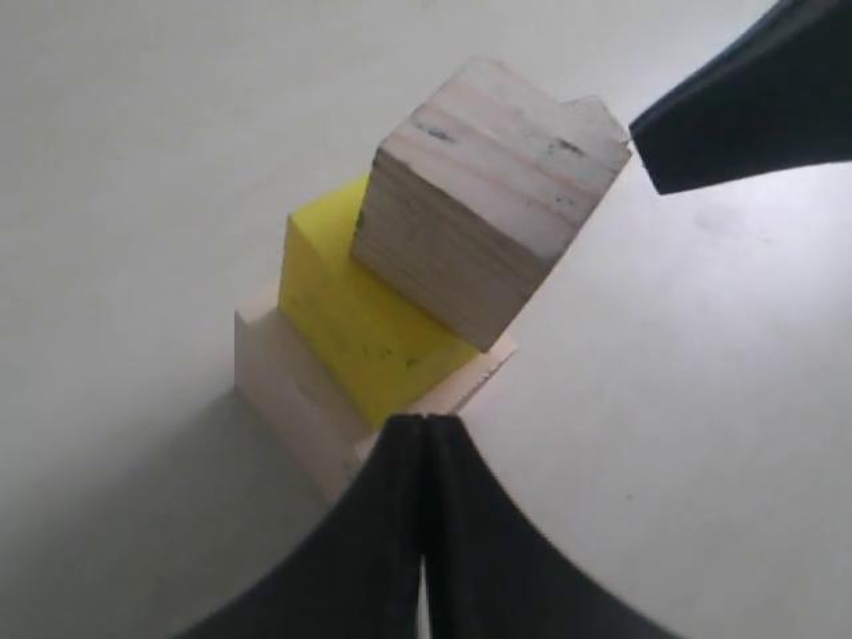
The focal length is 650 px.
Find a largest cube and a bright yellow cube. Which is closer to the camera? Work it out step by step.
Largest cube: at (489, 180), depth: about 15.2 cm
Bright yellow cube: at (382, 346), depth: about 18.8 cm
Compare the depths: 15.2 < 18.8
Answer: largest cube
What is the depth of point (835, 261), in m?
0.447
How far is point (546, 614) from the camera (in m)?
0.062
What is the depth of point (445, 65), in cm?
44.6
